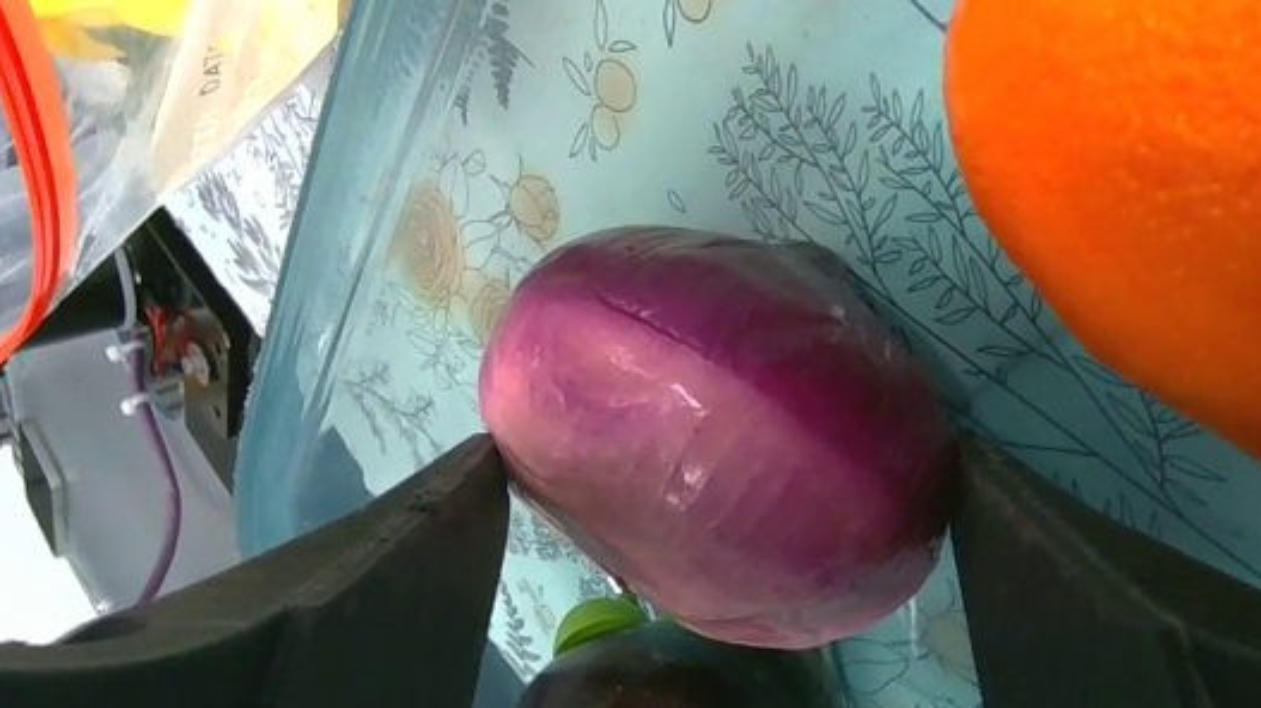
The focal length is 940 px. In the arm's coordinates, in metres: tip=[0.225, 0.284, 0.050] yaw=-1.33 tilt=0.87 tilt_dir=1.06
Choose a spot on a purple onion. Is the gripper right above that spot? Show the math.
Purple onion: pixel (699, 403)
Spot straight below the gripper: (731, 456)
Gap right in the image ≈ 0.012 m (measured in the arm's xy plane; from this camera angle, the point appears left of the landing spot)
Gap up in the image ≈ 0.019 m
Image right, in the arm's axes = (cos(yaw), sin(yaw)) = (cos(-1.33), sin(-1.33)) = (0.238, -0.971)
Image up, in the arm's axes = (-sin(yaw), cos(yaw)) = (0.971, 0.238)
Move = gap right × image right + gap up × image up = 0.012 × (0.238, -0.971) + 0.019 × (0.971, 0.238) = (0.021, -0.007) m
Goal = tip + move = (0.225, 0.284) + (0.021, -0.007) = (0.246, 0.277) m
Distance to move = √(0.021² + (-0.007)²) = 0.022 m
Lined up (within 0.02 m)? 0.022 ≥ 0.02, so no
